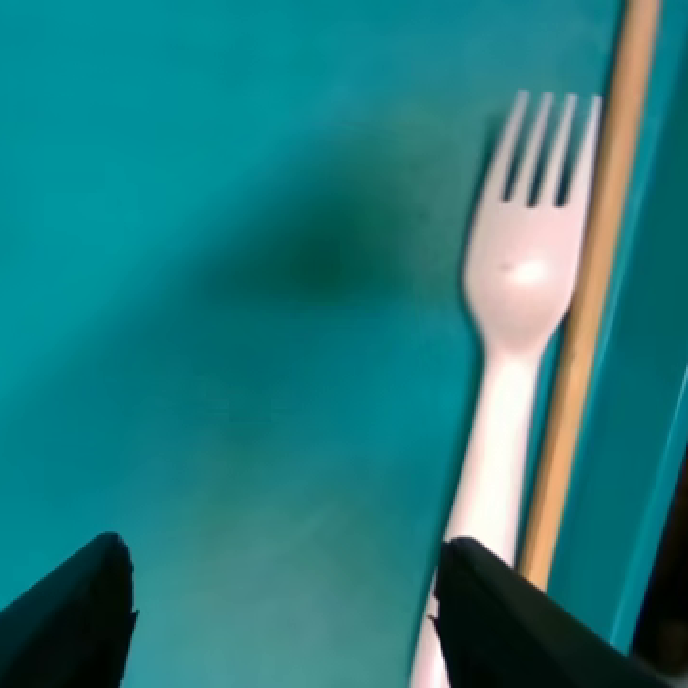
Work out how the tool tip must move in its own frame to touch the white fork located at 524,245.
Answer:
0.06 metres right / 0.03 metres up / 0.07 metres forward
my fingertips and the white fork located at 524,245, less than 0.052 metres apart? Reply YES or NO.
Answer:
NO
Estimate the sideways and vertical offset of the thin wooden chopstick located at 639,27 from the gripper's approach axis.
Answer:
0.08 metres right / 0.08 metres up
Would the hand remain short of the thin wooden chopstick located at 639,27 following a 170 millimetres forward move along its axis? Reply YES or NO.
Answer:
NO
